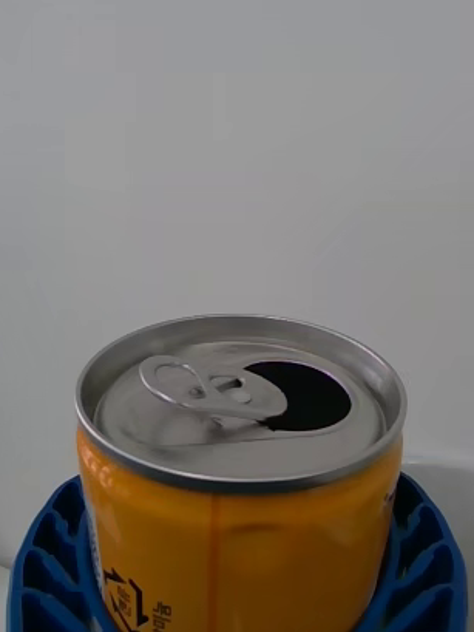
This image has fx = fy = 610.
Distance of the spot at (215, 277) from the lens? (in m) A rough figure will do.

0.43

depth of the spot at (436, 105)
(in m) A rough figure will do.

0.32

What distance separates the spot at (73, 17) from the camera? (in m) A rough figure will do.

0.43

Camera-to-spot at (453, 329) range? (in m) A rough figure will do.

0.35

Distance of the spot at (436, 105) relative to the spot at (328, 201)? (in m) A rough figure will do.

0.08

